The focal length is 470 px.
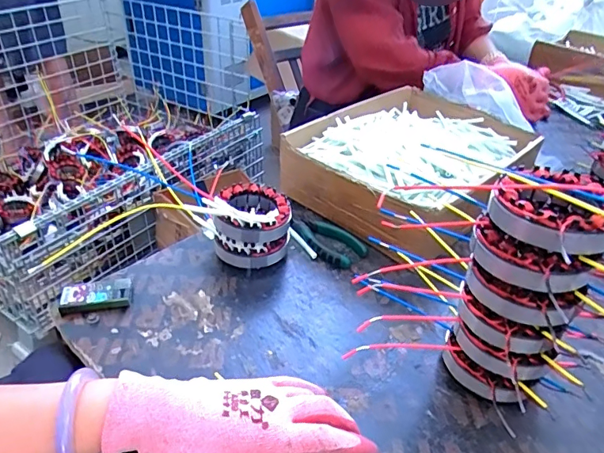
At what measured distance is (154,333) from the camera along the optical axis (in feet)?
1.494

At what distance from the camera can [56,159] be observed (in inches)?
49.99

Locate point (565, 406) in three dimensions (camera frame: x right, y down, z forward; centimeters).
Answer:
(23.4, 16.0, 41.8)

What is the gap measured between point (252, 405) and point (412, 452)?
15.1 centimetres

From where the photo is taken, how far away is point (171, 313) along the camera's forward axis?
476mm

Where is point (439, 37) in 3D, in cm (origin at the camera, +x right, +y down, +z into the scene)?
(29.7, -40.6, 101.4)

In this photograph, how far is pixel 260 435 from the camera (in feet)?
0.983

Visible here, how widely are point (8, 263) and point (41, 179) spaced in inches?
13.54

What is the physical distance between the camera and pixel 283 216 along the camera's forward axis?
0.513 meters

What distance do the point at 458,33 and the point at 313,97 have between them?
35.0cm

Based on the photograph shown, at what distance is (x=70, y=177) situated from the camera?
1.172 m

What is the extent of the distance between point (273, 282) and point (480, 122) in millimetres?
438

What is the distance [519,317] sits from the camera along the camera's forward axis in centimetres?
35.0

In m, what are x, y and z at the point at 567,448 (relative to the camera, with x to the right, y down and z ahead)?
(0.220, 0.183, 0.389)

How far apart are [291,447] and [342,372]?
0.458 feet

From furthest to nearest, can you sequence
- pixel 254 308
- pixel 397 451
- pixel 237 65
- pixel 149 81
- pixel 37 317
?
1. pixel 149 81
2. pixel 237 65
3. pixel 37 317
4. pixel 254 308
5. pixel 397 451

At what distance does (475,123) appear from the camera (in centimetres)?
74.1

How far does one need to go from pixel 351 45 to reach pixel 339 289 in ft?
1.873

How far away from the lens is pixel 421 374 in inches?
17.31

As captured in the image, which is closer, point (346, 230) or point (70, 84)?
point (346, 230)

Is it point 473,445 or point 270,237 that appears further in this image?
point 270,237

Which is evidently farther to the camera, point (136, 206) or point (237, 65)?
point (237, 65)

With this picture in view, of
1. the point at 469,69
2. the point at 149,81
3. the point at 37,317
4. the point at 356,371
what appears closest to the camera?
the point at 356,371
